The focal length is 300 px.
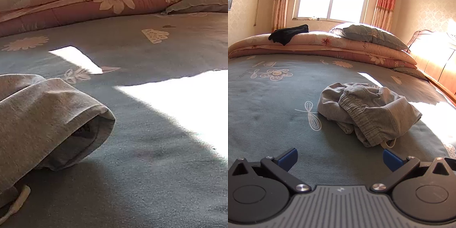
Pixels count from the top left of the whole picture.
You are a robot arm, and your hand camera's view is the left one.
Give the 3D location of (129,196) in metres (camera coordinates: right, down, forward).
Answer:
(0.018, 0.085, 0.312)

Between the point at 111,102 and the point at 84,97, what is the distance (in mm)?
166

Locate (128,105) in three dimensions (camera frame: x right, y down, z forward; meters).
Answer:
(0.022, -0.013, 0.480)

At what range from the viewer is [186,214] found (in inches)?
11.19

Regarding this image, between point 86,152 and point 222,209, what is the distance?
16.0 centimetres

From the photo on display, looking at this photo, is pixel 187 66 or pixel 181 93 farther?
pixel 187 66

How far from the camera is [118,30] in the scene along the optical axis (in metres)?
0.903

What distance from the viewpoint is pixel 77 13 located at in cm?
108.2

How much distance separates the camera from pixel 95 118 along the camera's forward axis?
1.067 ft

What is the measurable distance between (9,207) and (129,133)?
188 mm

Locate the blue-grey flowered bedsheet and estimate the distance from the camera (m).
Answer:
(176, 157), 0.363 m

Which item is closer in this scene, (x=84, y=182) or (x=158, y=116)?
(x=84, y=182)

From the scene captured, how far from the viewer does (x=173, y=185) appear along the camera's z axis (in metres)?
0.322

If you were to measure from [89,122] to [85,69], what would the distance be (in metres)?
0.330

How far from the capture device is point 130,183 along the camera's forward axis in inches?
12.94

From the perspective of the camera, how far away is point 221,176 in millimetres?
327

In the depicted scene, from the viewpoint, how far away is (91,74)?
60.5 centimetres

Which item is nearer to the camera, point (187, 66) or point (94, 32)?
point (187, 66)
